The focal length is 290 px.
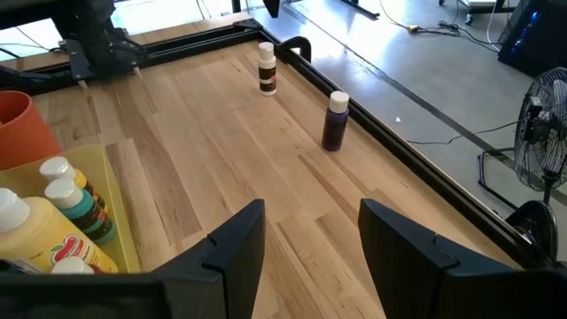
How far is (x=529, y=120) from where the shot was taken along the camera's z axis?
1310mm

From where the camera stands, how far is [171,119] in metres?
0.53

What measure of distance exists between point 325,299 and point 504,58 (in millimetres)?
2911

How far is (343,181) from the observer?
1.431 ft

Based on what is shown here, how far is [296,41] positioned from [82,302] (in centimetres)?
69.7

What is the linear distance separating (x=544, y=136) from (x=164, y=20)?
3081 mm

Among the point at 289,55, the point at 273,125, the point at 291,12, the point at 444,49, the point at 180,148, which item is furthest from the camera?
the point at 291,12

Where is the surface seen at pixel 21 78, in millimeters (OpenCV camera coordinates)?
(-515, -155, 545)

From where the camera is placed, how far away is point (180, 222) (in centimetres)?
38.3

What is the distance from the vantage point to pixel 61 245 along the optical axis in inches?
9.58

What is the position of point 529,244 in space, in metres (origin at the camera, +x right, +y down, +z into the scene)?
(0.295, 0.104, 0.349)

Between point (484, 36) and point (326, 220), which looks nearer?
point (326, 220)

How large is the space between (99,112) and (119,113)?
3.8 centimetres

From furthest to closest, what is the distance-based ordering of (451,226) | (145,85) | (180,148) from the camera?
(145,85) → (180,148) → (451,226)

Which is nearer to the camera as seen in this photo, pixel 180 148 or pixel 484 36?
pixel 180 148

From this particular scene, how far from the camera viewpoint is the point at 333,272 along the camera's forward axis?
1.122 ft

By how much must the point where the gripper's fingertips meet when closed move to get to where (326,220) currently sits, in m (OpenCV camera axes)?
(0.040, 0.064, 0.281)

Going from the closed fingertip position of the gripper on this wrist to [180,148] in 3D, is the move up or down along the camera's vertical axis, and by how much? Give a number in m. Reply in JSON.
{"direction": "up", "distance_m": 0.037}

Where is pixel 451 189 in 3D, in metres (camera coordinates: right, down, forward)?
(0.234, 0.043, 0.412)

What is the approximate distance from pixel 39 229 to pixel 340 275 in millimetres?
296

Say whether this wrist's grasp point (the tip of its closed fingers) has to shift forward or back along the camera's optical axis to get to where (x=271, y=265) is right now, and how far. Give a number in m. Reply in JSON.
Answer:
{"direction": "forward", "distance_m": 0.237}

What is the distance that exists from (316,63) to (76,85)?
1.98 metres

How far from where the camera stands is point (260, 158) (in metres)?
0.47

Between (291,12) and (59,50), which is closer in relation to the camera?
(59,50)

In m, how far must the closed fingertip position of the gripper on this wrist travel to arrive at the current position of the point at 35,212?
0.25

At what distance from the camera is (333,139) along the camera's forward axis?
0.46 m

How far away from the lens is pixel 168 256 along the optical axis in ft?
1.15
